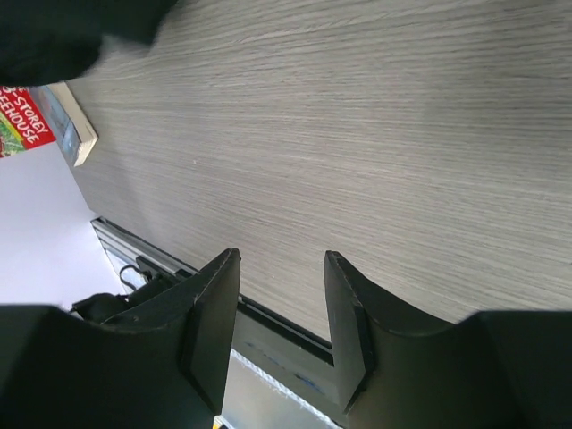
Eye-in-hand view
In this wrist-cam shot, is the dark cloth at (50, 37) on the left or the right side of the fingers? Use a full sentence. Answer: The dark cloth at (50, 37) lies to the gripper's left.
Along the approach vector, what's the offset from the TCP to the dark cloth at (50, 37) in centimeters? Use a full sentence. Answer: The dark cloth at (50, 37) lies ahead of the gripper tips, along the gripper axis, by 17.5 cm.
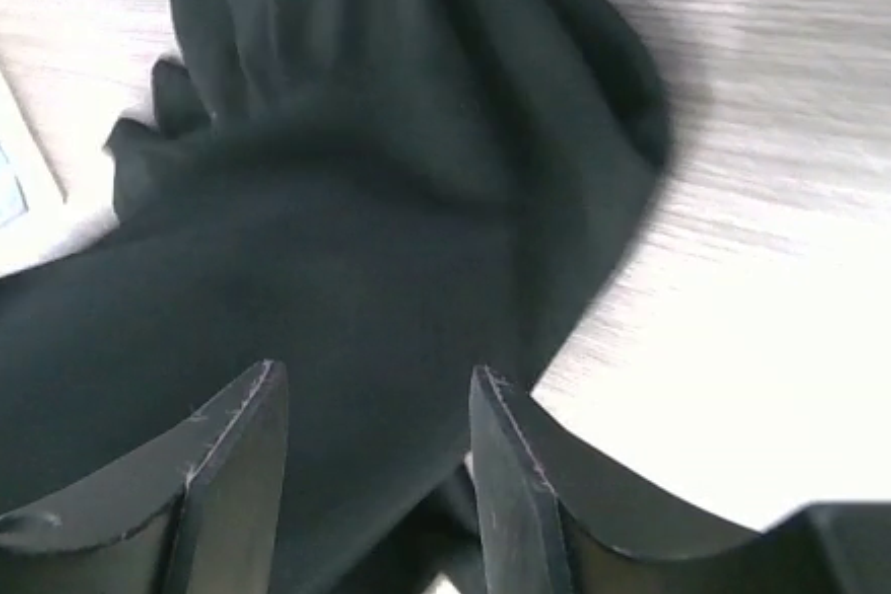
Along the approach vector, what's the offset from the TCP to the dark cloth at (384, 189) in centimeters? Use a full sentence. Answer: The dark cloth at (384, 189) lies ahead of the gripper tips, along the gripper axis, by 10.2 cm.
